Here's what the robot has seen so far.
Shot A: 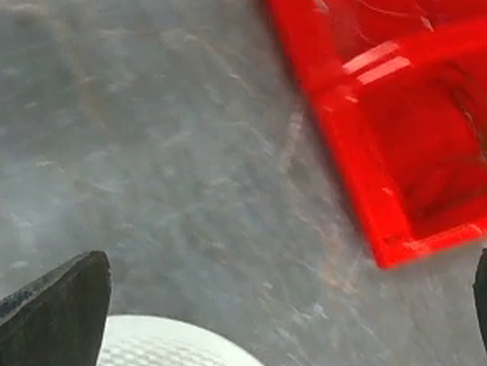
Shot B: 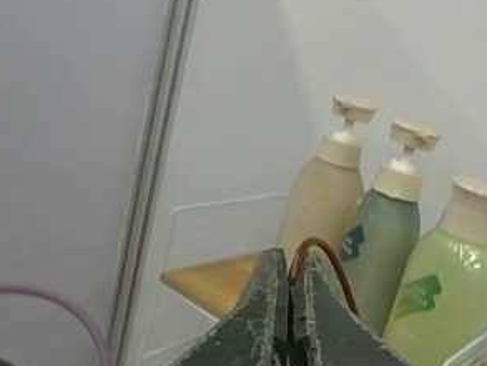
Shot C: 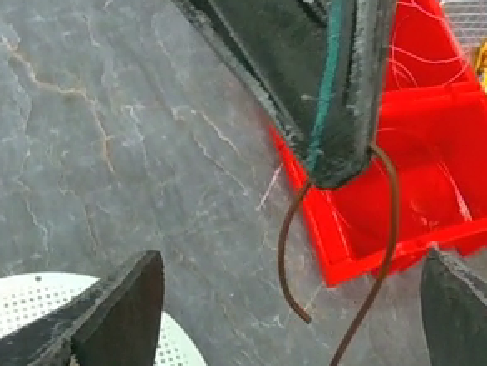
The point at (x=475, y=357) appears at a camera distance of 10.4 cm.
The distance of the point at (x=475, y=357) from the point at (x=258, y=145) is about 45.7 cm.
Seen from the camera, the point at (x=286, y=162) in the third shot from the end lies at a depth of 42.5 cm.
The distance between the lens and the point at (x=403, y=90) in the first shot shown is 48.5 cm.
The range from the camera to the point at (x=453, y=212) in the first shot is 44.3 cm.
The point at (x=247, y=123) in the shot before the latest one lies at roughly 91.1 cm from the camera.
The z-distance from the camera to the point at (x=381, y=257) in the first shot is 40.1 cm.
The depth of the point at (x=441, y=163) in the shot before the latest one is 70.9 cm.
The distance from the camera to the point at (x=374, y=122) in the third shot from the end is 46.4 cm.
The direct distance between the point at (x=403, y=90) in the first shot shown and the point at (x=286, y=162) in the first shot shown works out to 12.3 cm.
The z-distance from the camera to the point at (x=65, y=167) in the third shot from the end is 35.7 cm.
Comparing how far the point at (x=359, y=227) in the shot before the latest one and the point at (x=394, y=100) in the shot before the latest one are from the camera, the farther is the point at (x=394, y=100) in the shot before the latest one.
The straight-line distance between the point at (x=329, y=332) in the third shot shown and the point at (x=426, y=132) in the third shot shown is 19.2 cm.
